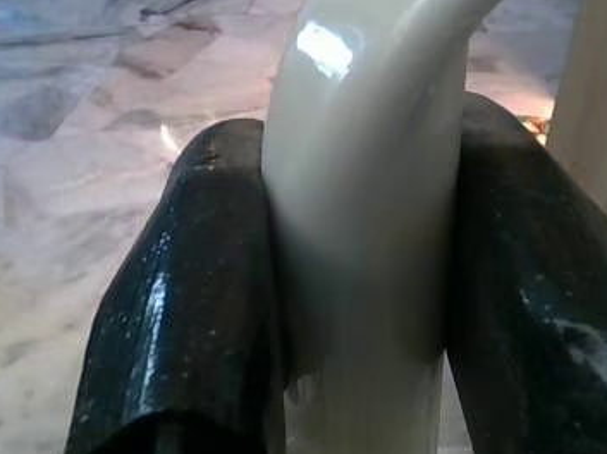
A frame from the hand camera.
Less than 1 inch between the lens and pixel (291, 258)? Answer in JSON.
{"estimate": false}
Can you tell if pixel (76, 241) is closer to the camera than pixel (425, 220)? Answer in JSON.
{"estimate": false}
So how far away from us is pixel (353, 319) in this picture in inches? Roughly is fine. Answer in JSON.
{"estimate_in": 3}
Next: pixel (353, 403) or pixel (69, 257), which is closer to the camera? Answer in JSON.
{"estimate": "pixel (353, 403)"}
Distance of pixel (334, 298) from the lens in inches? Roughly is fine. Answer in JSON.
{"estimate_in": 3}
